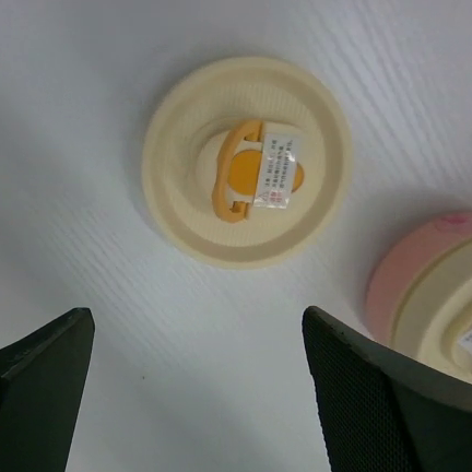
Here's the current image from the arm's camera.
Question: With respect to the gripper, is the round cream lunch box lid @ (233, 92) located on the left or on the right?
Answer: Right.

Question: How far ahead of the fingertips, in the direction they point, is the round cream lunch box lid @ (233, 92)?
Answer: 5 in.

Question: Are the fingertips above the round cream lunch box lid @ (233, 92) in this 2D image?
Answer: No.

